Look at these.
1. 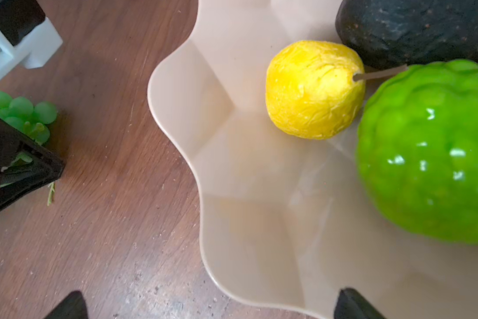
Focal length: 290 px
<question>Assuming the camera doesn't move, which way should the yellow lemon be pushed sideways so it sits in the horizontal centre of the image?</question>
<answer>Left</answer>
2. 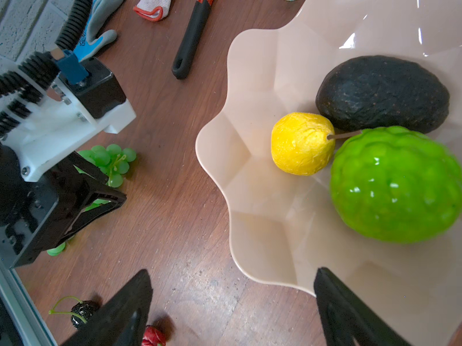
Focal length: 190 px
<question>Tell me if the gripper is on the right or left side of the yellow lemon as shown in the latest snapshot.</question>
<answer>Left</answer>
